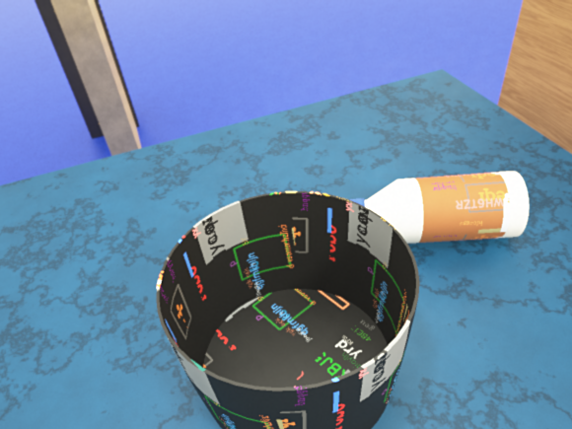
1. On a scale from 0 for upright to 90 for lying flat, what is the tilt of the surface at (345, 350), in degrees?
90
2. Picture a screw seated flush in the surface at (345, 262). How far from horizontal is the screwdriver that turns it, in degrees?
5
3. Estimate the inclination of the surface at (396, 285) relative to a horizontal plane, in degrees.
86
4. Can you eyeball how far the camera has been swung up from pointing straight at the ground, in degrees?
49
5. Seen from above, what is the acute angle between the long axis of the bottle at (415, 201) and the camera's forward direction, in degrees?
86
